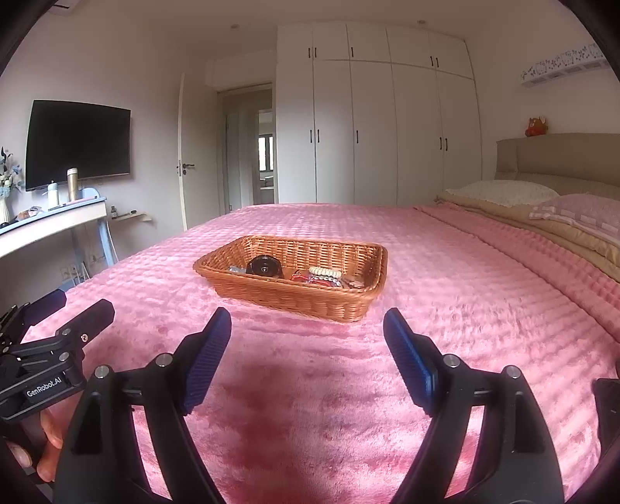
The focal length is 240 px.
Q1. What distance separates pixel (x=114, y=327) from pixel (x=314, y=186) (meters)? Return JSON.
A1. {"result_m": 2.058}

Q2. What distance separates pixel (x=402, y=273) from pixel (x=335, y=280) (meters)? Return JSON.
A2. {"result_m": 0.167}

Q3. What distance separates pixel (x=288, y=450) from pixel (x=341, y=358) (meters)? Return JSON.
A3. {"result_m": 0.121}

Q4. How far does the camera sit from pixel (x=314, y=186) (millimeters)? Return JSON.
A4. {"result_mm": 2152}

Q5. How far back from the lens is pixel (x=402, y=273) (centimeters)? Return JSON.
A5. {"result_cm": 45.1}

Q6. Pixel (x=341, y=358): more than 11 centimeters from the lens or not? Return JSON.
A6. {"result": true}

